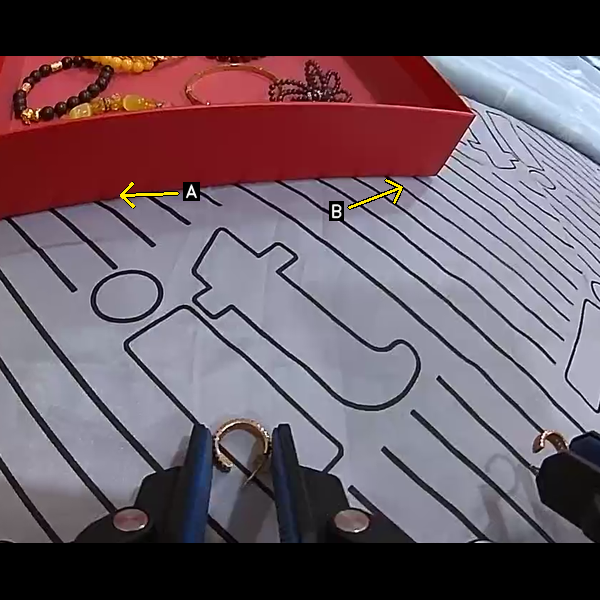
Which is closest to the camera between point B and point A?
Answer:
point A
